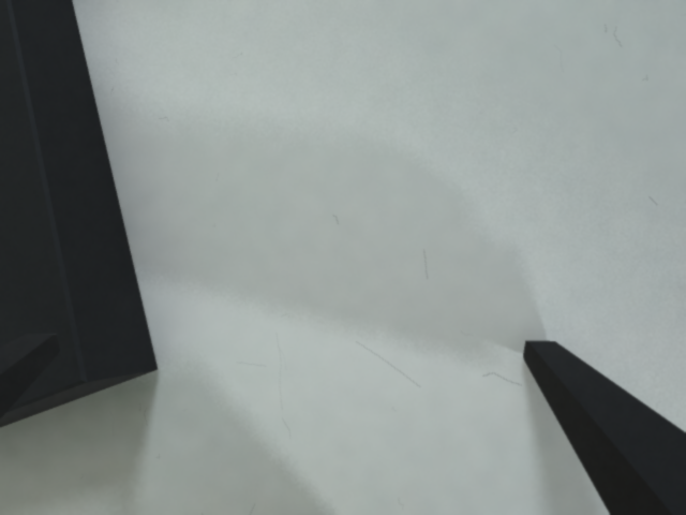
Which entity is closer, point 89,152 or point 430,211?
point 430,211

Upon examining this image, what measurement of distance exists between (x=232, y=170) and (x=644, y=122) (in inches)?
3.92

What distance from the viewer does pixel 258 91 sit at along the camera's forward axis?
13.0 cm

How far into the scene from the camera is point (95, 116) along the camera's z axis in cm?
14.6

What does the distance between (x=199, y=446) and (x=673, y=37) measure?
0.15 metres

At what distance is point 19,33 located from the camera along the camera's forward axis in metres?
0.13

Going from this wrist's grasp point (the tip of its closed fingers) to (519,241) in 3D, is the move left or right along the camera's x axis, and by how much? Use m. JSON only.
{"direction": "right", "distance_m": 0.050}

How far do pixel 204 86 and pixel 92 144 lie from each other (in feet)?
0.12

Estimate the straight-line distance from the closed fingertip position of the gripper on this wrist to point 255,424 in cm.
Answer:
3.4

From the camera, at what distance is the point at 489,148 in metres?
0.11

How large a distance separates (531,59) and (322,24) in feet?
0.18

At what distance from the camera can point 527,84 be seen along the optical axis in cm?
10.8

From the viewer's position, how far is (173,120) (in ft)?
0.46

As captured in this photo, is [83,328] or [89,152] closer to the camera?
[83,328]

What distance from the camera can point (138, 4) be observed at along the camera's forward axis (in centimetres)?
14.8

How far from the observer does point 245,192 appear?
0.421 feet

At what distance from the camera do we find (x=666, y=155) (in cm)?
9.7

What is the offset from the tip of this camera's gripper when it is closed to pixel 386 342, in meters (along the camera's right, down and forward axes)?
(0.021, 0.002, 0.012)

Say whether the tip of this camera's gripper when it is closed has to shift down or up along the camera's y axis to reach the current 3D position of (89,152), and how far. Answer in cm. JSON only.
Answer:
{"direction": "up", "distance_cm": 4.9}

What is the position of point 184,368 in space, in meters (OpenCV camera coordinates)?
(-0.043, 0.030, 0.129)

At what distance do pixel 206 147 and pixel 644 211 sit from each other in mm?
110

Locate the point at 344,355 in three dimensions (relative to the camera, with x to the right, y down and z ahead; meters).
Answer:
(0.000, 0.024, 0.115)

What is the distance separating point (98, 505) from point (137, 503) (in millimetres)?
14

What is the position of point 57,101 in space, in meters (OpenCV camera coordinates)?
(-0.080, -0.044, 0.133)
